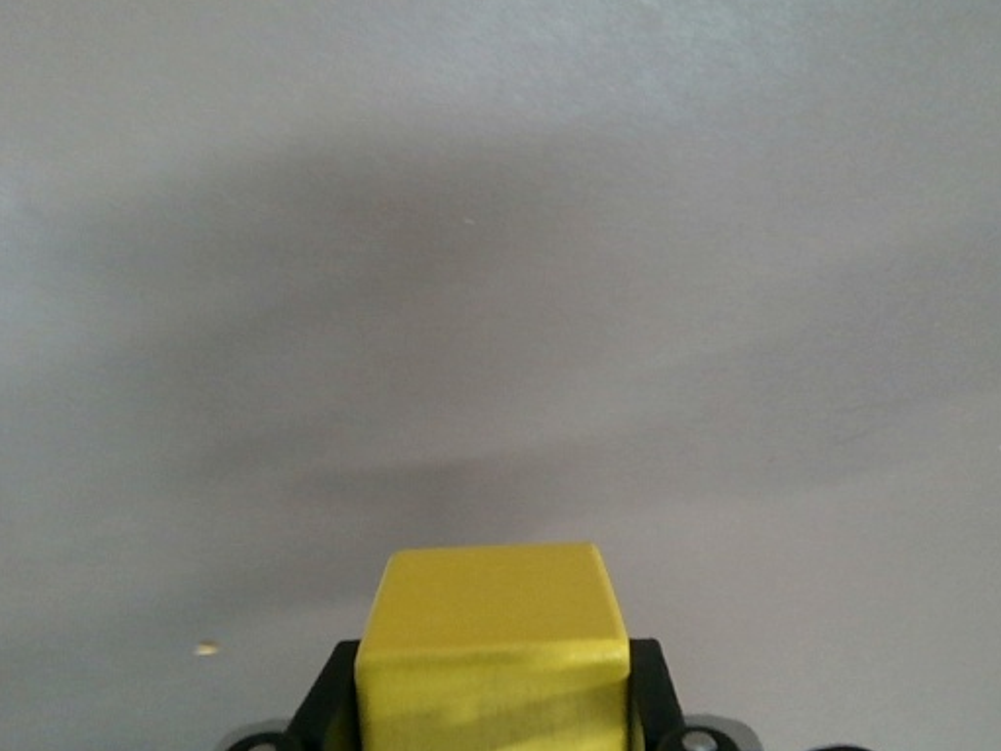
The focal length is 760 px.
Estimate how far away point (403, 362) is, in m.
0.259
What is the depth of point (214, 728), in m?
0.311
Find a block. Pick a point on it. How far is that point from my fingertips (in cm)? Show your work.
Where the fingertips would meet: pixel (498, 675), depth ≈ 16.4 cm
Block: pixel (489, 701), depth ≈ 13.4 cm
Ahead = object depth - fingertip depth = 13.4 - 16.4 = -3.0 cm
Right of the fingertips ≈ 0.0 cm
Down from the fingertips ≈ -0.6 cm
Total distance = √(ahead² + right² + down²) = √((-3.0)² + 0.0² + (-0.6)²) = 3.1 cm
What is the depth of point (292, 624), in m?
0.295
